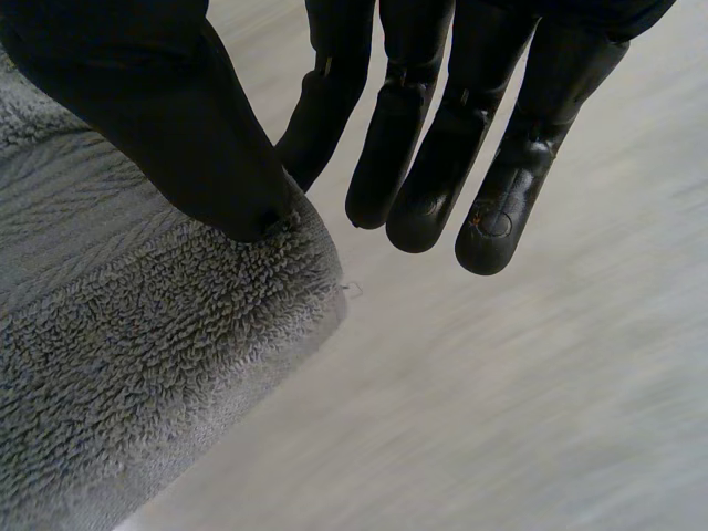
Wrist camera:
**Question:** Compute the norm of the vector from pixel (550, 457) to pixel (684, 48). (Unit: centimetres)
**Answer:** 53.7cm

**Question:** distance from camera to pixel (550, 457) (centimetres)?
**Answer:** 53.3cm

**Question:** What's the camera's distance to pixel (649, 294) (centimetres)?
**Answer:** 53.6cm

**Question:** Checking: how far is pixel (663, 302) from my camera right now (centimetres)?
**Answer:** 53.6cm

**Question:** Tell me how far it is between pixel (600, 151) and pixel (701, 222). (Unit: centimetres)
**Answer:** 15.5cm

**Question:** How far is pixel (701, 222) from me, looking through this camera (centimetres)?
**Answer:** 53.7cm

